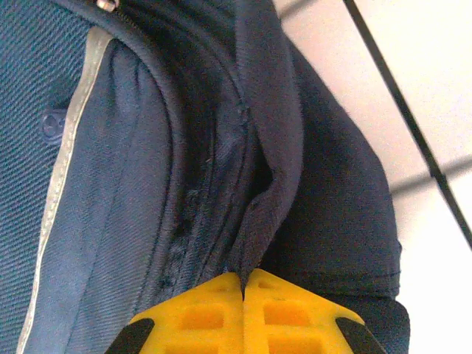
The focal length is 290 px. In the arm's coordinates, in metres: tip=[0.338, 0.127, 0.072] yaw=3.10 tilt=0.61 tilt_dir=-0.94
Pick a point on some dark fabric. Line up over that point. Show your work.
Dark fabric: at (40, 59)
Where the gripper would land: (268, 265)
Error right in the image ≈ -0.105 m
Error up in the image ≈ 0.094 m
Image right, in the arm's axes = (cos(yaw), sin(yaw)) = (cos(3.10), sin(3.10)) = (-0.999, 0.042)
Image up, in the arm's axes = (-sin(yaw), cos(yaw)) = (-0.042, -0.999)
Move = error right · image right + error up · image up = -0.105 · (-0.999, 0.042) + 0.094 · (-0.042, -0.999) = (0.101, -0.098) m
New position = tip + move = (0.338, 0.127) + (0.101, -0.098) = (0.439, 0.029) m
Distance to move = √(0.101² + (-0.098)²) = 0.141 m
Lined up before moving (within 0.02 m)? 0.141 ≥ 0.02, so no
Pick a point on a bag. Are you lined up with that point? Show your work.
Bag: at (151, 117)
Where the gripper would land: (268, 265)
Error right in the image ≈ -0.049 m
Error up in the image ≈ 0.063 m
Image right, in the arm's axes = (cos(yaw), sin(yaw)) = (cos(3.10), sin(3.10)) = (-0.999, 0.042)
Image up, in the arm's axes = (-sin(yaw), cos(yaw)) = (-0.042, -0.999)
Move = error right · image right + error up · image up = -0.049 · (-0.999, 0.042) + 0.063 · (-0.042, -0.999) = (0.046, -0.065) m
New position = tip + move = (0.338, 0.127) + (0.046, -0.065) = (0.384, 0.062) m
Distance to move = √(0.046² + (-0.065)²) = 0.080 m
Lined up (within 0.02 m)? 0.080 ≥ 0.02, so no
